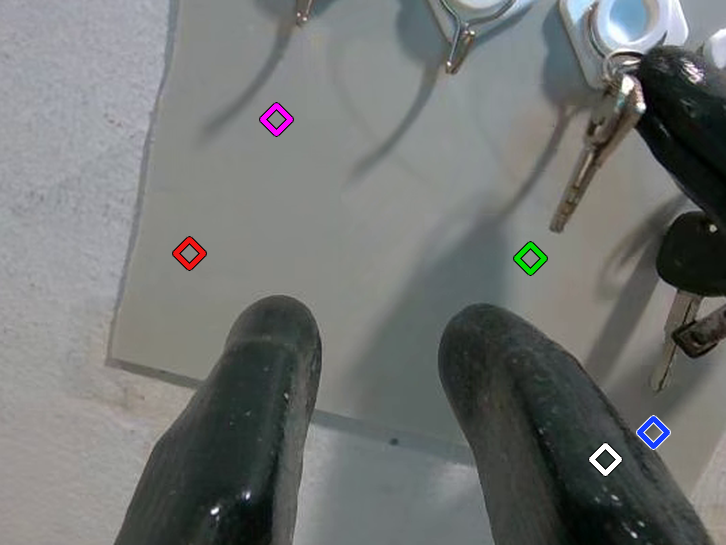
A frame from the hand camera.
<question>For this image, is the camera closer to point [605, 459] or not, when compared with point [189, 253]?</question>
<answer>Yes.</answer>
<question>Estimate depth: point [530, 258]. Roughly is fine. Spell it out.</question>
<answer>Ten inches.</answer>
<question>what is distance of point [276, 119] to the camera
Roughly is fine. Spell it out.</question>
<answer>Nine inches.</answer>
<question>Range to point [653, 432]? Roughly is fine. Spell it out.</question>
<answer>Eleven inches.</answer>
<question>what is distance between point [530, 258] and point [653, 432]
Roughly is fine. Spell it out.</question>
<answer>Four inches.</answer>
